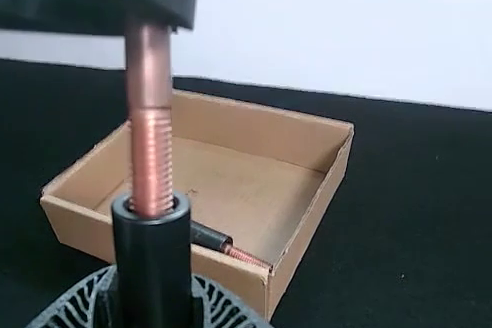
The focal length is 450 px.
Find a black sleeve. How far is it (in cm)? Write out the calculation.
Position in the image: (149, 256)
Opposite edges: (118, 274), (190, 270)
Apparent size = sqrt((190 - 118)^2 + (274 - 270)^2) = 72 px
Actual size ≈ 1.9 cm
Depth = focal length * actual size / apparent size = 450 * 1.9 / 72 = 11.9 cm
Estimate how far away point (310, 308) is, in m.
0.274
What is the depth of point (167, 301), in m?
0.119
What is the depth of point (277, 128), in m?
0.381
